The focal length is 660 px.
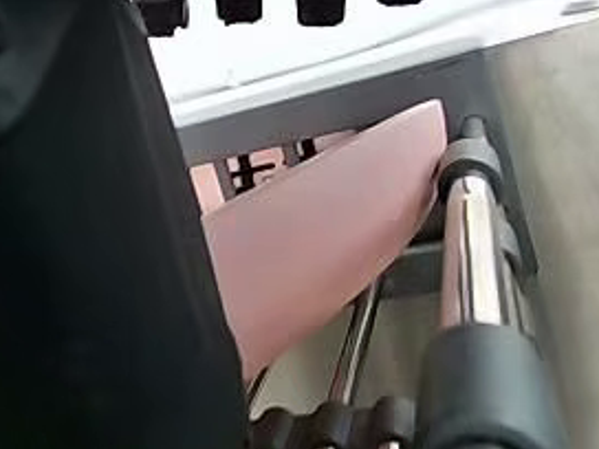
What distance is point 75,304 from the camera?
0.183ft

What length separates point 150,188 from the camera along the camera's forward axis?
0.212 feet

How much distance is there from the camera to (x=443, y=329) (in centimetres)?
8.1

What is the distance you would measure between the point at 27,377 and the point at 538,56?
17.5 centimetres

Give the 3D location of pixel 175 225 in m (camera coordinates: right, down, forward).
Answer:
(-0.013, 0.000, 0.070)

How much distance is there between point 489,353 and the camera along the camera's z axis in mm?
73

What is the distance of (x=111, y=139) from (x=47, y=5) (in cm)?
1.3

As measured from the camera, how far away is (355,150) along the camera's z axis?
0.16 metres

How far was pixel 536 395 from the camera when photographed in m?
0.07

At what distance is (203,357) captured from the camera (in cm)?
7.2

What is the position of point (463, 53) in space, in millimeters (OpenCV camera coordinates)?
(48, -50, 193)

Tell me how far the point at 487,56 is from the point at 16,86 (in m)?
0.17

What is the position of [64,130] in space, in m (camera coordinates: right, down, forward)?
(-0.019, -0.008, 0.053)

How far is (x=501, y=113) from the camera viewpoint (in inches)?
7.77

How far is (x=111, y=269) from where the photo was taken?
5.8cm

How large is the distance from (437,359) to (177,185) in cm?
3.4
